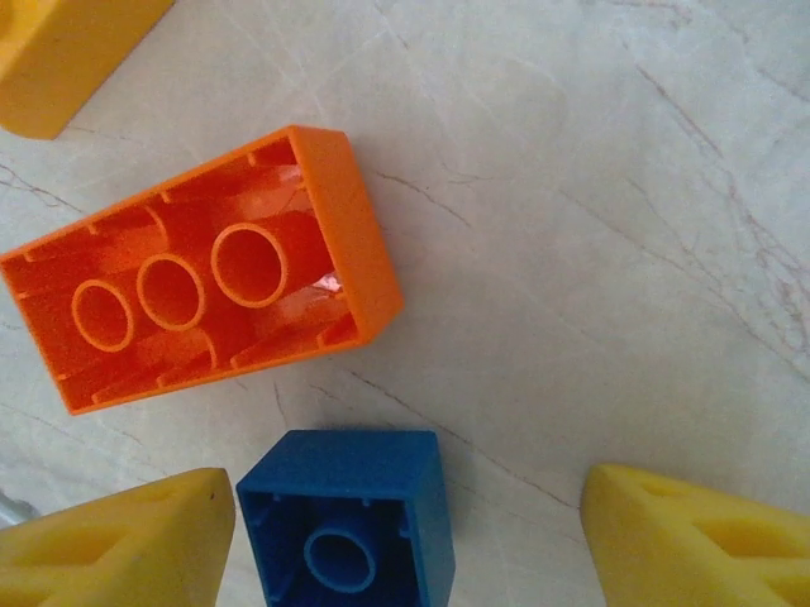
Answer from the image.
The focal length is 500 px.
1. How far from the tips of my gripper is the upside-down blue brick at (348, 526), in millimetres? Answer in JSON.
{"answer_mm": 13}
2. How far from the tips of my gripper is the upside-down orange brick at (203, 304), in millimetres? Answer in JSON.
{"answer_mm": 50}
